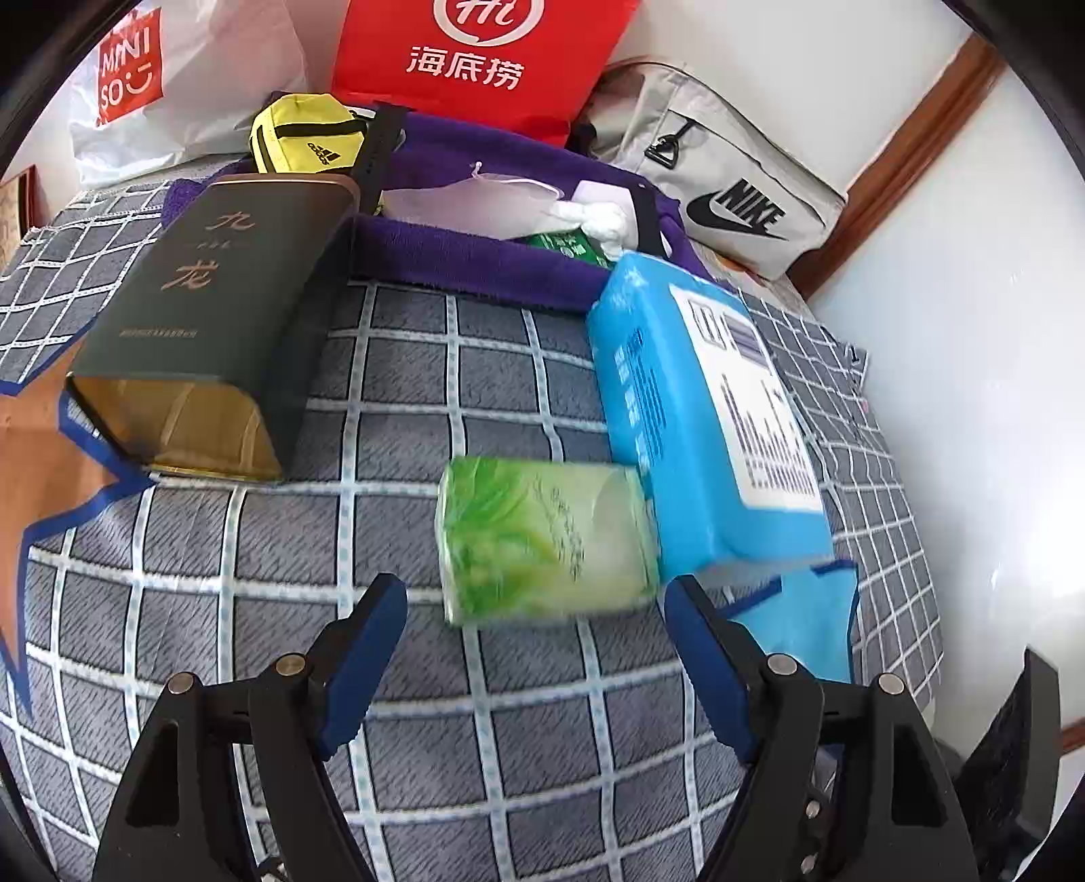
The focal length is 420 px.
Robot gripper fingers open to 2 cm: is the green tissue pack at <533, 540> too wide to fit between them? Yes or no? -> yes
Looking at the purple cloth bag at <439, 154>, would the blue tissue pack at <695, 399> have to come closer to the camera or go farther from it to end up there? -> farther
Picture-wise, is the purple cloth bag at <439, 154> up or down from the blue tissue pack at <695, 399>? -> up
relative to the blue tissue pack at <695, 399>, is the purple cloth bag at <439, 154> left or right in the picture? -> left
Using the green tissue pack at <533, 540> as the anchor, which vertical direction in the image is the purple cloth bag at <439, 154>? Answer up or down. -> up
depth check: moving the purple cloth bag at <439, 154> to the green tissue pack at <533, 540>, does it go closer to the camera or farther from it? -> closer
